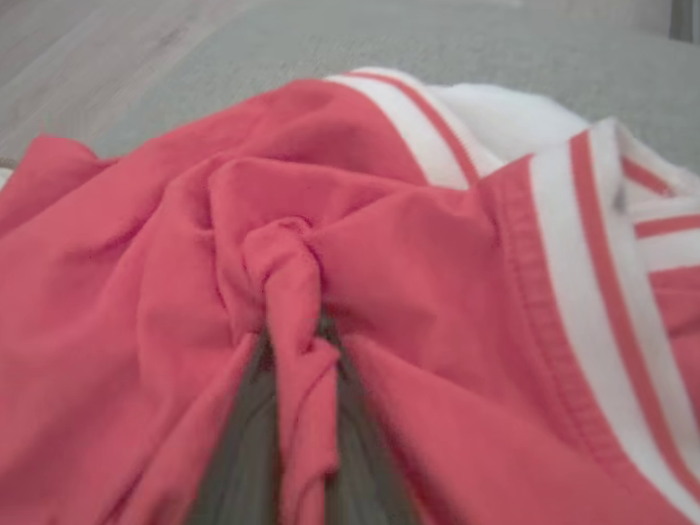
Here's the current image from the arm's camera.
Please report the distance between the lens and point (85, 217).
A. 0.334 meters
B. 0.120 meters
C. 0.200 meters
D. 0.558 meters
B
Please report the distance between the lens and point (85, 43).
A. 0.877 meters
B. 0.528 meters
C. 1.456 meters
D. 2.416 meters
A
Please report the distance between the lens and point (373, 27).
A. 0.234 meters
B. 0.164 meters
A
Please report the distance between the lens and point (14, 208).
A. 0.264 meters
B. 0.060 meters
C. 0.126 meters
C
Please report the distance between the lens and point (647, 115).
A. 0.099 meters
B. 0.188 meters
B
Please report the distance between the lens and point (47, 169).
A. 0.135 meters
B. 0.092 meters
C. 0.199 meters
A
